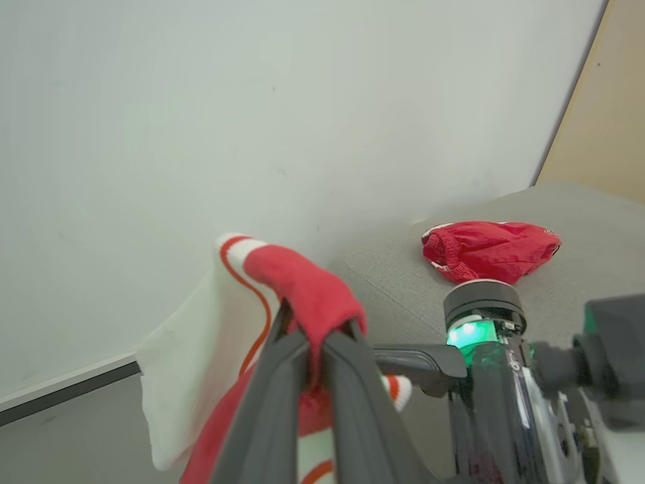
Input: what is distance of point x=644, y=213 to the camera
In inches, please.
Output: 34.9 in
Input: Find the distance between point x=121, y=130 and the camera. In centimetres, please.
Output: 55.7 cm
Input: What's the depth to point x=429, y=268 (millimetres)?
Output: 629 mm
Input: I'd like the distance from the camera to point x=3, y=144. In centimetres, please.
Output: 46.8 cm
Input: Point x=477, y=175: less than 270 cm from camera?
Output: yes
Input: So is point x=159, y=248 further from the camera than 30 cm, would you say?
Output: yes
